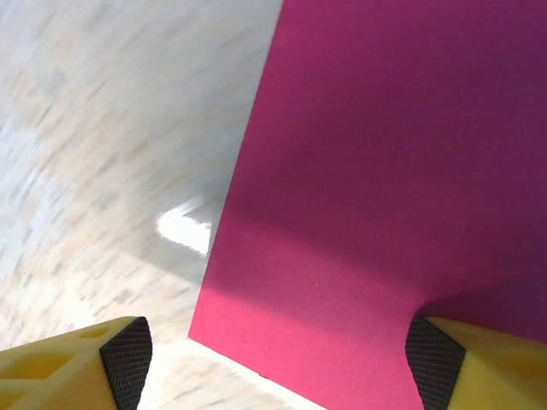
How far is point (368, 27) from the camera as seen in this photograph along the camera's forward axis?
74mm

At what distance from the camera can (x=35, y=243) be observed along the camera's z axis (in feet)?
0.42

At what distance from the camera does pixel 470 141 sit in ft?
0.25

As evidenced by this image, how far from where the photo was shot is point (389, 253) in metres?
0.09

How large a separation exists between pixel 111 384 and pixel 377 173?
78mm

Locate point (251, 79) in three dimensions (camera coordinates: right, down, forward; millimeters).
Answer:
(-6, -33, 85)

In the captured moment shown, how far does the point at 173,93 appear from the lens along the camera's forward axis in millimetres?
93

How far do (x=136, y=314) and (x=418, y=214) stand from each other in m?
0.10

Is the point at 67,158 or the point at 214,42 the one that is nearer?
the point at 214,42

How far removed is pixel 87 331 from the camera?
79 millimetres

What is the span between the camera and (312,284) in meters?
0.10

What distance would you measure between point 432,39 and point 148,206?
9.0 centimetres

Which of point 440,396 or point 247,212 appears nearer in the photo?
point 440,396

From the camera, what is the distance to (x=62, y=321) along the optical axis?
13.7 cm

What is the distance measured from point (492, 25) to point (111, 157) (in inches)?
4.15

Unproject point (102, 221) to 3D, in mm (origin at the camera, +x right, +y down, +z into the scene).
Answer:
(-59, 5, 114)

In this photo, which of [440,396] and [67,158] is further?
[67,158]

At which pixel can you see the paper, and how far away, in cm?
(385, 171), 8.2 cm
